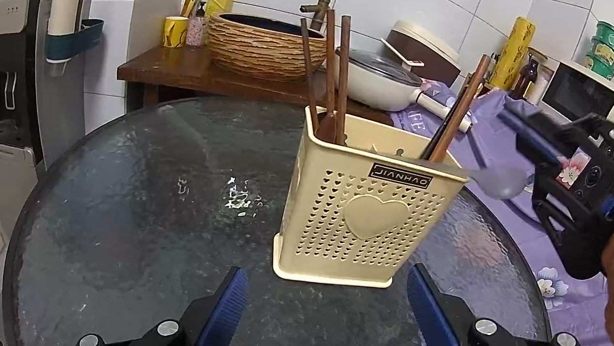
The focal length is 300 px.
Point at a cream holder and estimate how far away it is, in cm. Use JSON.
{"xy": [368, 224], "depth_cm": 25.3}
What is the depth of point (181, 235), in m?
0.288
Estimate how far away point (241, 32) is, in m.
0.652
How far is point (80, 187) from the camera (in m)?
0.276
